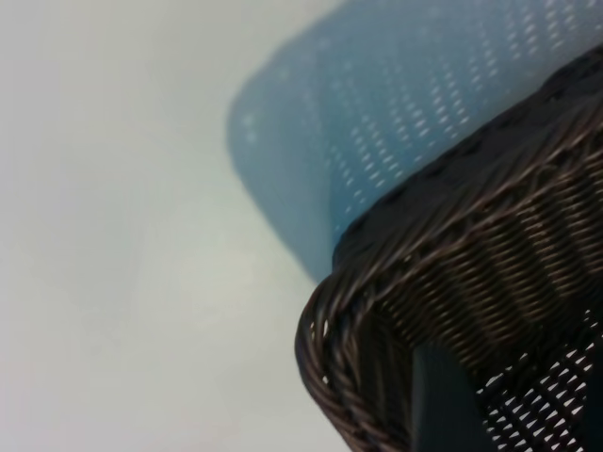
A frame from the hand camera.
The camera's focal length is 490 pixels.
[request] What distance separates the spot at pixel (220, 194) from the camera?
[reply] 10.1 inches.
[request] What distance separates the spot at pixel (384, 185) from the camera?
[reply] 10.9 inches.
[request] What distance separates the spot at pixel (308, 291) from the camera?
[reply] 11.6 inches.
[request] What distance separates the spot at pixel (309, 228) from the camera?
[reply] 10.9 inches.
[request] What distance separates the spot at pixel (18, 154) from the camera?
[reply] 8.9 inches.
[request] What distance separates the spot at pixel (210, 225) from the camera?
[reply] 10.4 inches.
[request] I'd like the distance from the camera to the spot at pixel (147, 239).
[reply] 10.2 inches.
